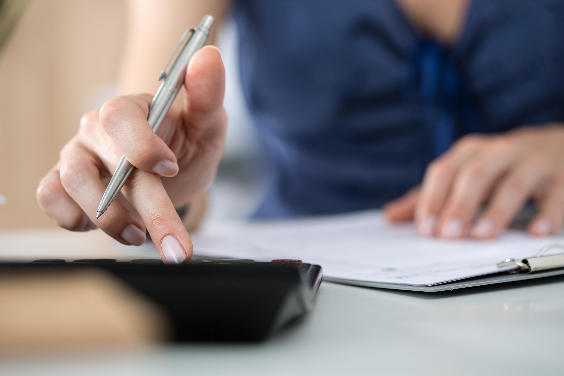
Question: Does the silver ballpoint pen at pixel (160, 101) stretch wider than 20 mm? Return a boolean.
Answer: False

Question: Length of the silver ballpoint pen at pixel (160, 101) (longest side) (millimetres)? Reply in plain English.
Answer: Maybe 123 mm.

Question: Tell me the distance from the camera to the pen clip at pixel (174, 52). In millimetres, please. Reply in plain English.
Answer: Estimated at 364 mm.

Question: Where along the depth axis is the silver ballpoint pen at pixel (160, 101), counting from the camera (millimetres)? Reply in plain English.
Answer: The depth is 339 mm.

Question: Can you estimate how long the calculator key at pixel (232, 261) is (millimetres)? Reply in plain English.
Answer: Somewhere around 21 mm.

Question: length the pen clip at pixel (174, 52) please
In millimetres, please. Reply in plain English.
Answer: I make the pen clip at pixel (174, 52) about 33 mm.

